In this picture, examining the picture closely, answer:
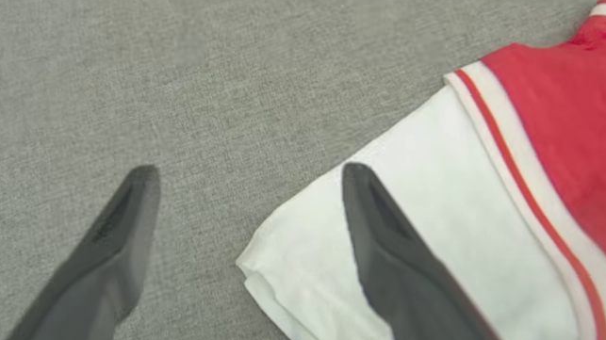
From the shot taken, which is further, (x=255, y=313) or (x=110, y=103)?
(x=110, y=103)

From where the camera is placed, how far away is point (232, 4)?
0.229 m

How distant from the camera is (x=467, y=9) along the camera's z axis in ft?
0.752

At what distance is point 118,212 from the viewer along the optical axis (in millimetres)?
86

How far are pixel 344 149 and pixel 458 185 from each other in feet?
0.157

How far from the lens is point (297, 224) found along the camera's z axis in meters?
0.187

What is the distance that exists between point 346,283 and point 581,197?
0.096 meters

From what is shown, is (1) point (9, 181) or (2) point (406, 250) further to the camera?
(1) point (9, 181)

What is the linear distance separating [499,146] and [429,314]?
0.473 feet

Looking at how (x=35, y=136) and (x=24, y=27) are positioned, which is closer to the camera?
(x=35, y=136)

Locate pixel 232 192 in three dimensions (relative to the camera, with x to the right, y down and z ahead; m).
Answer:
(-0.031, 0.010, 0.200)

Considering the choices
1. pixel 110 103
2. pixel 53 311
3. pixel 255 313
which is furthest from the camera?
pixel 110 103

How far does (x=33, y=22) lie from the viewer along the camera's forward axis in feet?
0.743

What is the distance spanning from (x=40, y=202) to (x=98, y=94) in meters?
0.058

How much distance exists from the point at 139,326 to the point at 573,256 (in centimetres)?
16.8

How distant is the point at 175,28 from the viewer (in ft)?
0.733

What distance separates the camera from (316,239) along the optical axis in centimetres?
18.6

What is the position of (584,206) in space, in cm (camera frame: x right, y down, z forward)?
(10.6, 1.4, 19.1)

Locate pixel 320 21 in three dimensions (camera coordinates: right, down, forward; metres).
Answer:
(0.008, -0.073, 0.226)

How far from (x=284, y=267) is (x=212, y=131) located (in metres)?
0.069

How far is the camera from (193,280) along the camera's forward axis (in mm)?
190

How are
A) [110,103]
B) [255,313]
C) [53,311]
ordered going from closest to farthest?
[53,311] < [255,313] < [110,103]

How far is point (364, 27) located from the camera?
0.225 meters
